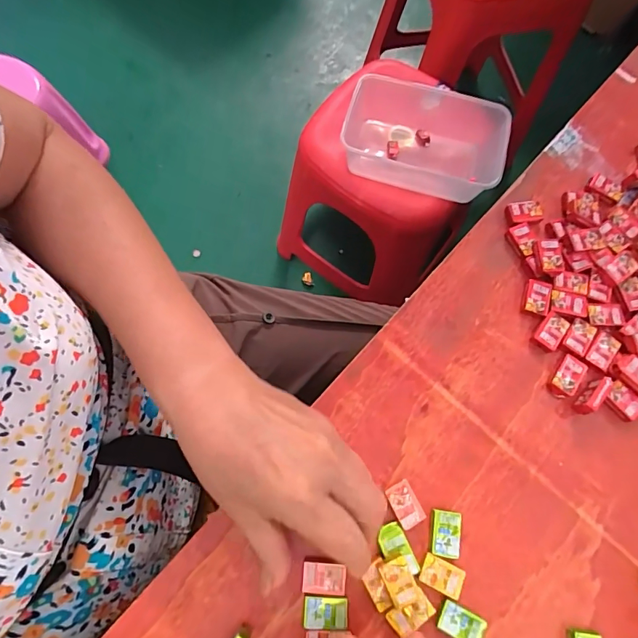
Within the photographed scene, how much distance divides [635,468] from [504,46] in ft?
3.548

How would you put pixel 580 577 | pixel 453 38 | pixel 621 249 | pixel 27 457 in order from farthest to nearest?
pixel 453 38 → pixel 621 249 → pixel 580 577 → pixel 27 457

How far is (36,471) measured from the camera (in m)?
0.205

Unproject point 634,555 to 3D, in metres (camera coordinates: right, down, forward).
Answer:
(0.196, 0.148, 0.268)

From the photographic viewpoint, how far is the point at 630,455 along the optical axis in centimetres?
28.7

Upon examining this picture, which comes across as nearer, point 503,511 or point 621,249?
point 503,511

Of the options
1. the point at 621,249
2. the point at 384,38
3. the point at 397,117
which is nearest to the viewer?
the point at 621,249

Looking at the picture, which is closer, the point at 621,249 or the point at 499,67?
the point at 621,249

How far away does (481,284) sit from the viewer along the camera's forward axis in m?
0.319

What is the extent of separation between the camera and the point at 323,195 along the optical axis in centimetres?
74.7

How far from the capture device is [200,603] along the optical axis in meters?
0.254

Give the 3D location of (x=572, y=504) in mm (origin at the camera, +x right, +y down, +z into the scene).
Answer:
(164, 120, 277)

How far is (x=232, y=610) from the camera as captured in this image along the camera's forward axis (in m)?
0.253

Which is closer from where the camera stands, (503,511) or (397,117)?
(503,511)

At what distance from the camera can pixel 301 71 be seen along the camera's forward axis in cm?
120.3

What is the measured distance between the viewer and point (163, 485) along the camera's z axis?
1.062 ft

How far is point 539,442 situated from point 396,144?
1.810 feet

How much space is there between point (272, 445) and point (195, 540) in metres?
0.104

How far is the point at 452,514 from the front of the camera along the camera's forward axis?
0.266 metres

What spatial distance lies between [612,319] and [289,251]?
2.437ft

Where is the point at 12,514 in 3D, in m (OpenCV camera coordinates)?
(-0.144, 0.092, 0.202)

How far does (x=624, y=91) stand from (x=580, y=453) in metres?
0.312

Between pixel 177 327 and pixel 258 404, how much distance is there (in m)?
0.065
